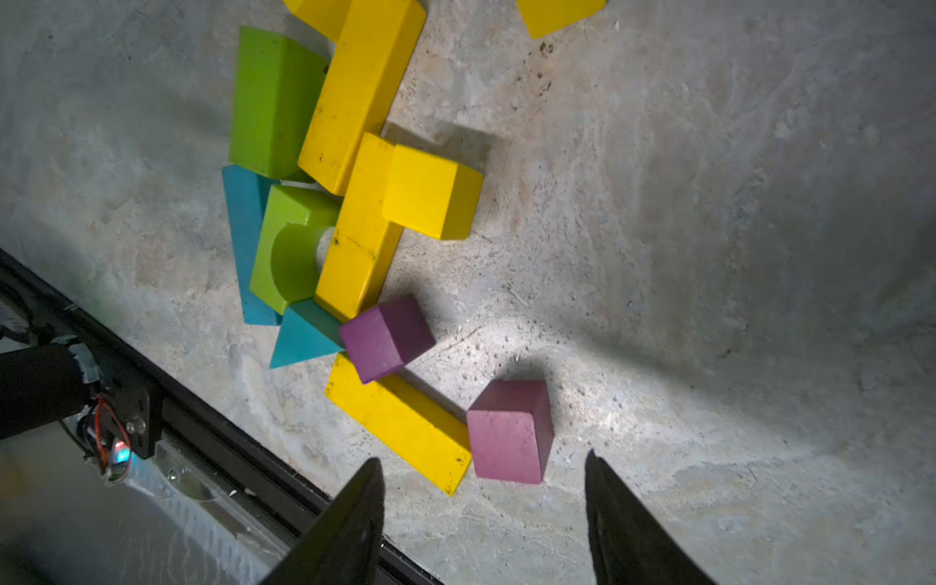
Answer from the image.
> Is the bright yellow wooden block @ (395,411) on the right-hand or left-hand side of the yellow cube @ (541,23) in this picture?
Left
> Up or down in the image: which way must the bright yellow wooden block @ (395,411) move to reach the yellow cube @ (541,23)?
Up
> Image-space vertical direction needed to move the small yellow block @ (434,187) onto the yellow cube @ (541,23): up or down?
Up
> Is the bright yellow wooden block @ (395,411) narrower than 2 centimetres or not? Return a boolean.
False
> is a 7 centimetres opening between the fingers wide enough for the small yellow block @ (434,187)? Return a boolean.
True
